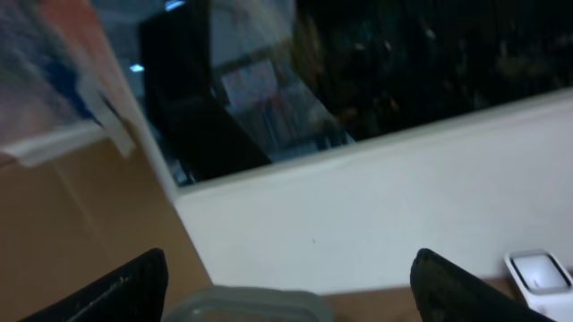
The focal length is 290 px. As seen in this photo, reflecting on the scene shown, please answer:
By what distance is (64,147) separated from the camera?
53.4 centimetres

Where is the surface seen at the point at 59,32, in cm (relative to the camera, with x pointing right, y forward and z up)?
(-45.8, 57.4, 25.7)

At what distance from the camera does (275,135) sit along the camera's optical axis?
0.681 m

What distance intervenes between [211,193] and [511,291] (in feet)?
2.327

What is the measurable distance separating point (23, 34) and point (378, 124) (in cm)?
69.5

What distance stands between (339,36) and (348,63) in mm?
56

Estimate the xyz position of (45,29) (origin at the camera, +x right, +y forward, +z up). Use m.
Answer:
(-0.466, 0.550, 0.253)

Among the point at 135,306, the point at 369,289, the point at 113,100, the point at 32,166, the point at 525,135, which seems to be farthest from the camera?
the point at 369,289

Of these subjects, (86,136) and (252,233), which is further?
(252,233)

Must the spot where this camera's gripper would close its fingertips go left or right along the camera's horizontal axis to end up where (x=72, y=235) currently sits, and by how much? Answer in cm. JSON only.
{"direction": "left", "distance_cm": 38.6}

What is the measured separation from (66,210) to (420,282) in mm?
613

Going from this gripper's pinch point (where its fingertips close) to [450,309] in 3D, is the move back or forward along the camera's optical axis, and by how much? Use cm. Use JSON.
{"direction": "back", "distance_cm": 2.1}

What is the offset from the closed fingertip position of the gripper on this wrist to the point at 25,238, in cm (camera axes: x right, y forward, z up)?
(-41.2, 35.6, -8.7)

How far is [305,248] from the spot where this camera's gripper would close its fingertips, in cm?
67.3

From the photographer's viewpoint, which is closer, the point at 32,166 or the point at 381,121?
the point at 32,166

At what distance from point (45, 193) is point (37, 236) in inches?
2.81

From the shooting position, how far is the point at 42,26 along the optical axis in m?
0.548

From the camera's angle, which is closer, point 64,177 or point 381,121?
point 64,177

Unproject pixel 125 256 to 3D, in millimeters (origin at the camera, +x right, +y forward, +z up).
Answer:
(-339, 599, -198)

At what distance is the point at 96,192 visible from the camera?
571 mm

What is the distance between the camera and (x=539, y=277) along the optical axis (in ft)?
1.787

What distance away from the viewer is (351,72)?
1.993 feet

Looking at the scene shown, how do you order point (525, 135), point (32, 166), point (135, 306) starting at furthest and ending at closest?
point (525, 135)
point (32, 166)
point (135, 306)

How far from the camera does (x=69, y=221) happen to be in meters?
0.516

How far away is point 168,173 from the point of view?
2.461 feet

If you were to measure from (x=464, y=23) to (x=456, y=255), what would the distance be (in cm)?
49.5

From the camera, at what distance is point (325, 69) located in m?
0.614
